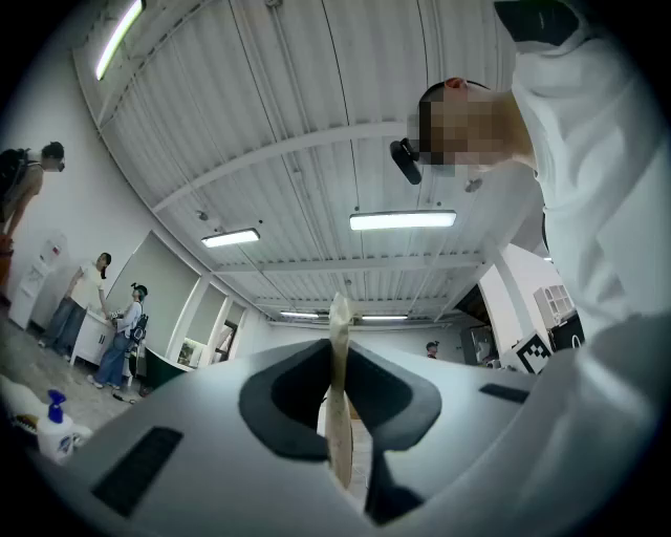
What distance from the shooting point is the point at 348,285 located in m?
3.389

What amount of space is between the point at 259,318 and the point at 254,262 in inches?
104.84

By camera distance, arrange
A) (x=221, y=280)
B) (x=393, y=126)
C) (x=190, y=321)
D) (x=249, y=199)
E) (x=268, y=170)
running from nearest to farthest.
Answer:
(x=393, y=126) < (x=268, y=170) < (x=249, y=199) < (x=190, y=321) < (x=221, y=280)

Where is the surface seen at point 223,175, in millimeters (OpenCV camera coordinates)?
(-1353, -1103, 1553)

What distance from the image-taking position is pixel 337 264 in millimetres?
2648

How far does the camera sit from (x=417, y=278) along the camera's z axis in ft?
9.702

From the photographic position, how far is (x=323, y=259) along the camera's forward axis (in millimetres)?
2718

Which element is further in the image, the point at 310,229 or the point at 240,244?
the point at 240,244

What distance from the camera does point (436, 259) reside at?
2.171 metres

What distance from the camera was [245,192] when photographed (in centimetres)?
175.4

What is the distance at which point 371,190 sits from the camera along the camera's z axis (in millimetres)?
1640

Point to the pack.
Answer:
[339, 399]

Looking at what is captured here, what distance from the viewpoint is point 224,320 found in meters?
3.511

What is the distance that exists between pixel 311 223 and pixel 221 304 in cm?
340.1

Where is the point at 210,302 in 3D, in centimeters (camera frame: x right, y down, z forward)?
(-302.4, 90.4, 323.1)

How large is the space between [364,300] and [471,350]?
2.895m

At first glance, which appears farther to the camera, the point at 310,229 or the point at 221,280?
the point at 221,280

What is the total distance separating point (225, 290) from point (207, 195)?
8.904 feet
